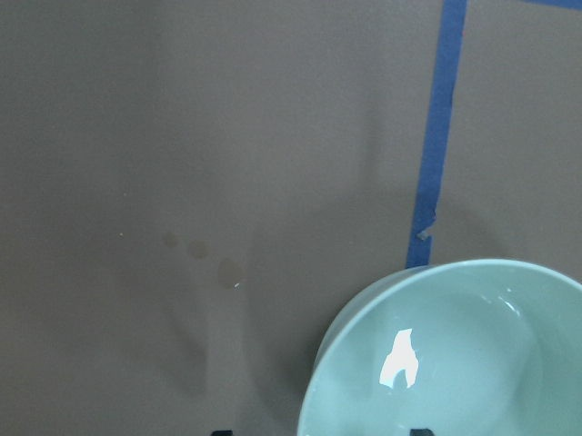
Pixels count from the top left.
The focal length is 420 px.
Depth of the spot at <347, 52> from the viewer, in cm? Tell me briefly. Roughly 16.9 cm.
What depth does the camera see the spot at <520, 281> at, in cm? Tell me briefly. 15.0 cm or so.
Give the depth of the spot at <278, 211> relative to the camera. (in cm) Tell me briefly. Looks like 17.3 cm.
